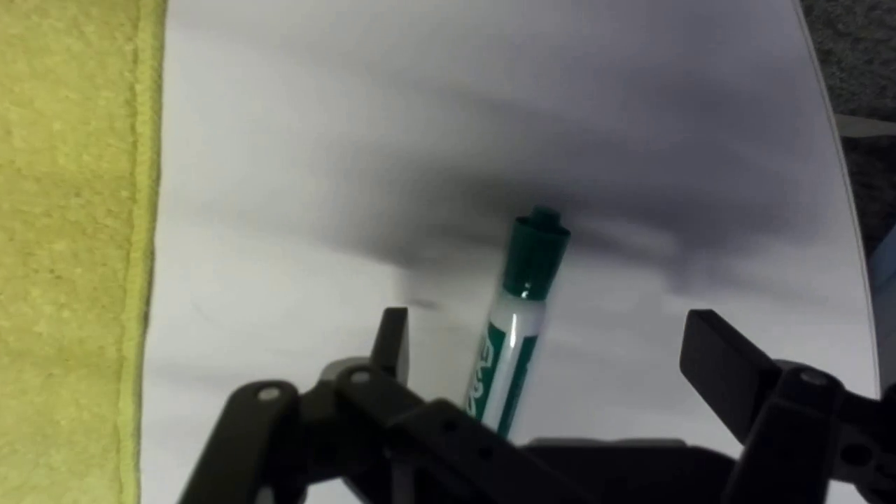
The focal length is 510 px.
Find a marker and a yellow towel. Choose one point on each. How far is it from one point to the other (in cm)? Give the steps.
Marker: pixel (540, 236), depth ~ 16.3 cm
Yellow towel: pixel (82, 44), depth ~ 14.6 cm
Difference across the image ~ 14.3 cm
Depth difference = 16.3 - 14.6 = 1.7 cm
Total distance = sqrt(difference across the image**2 + depth difference**2) = sqrt(14.3**2 + 1.7**2) = 14.4 cm
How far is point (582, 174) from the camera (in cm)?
16.9
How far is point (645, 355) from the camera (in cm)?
19.5
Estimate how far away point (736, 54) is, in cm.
15.8
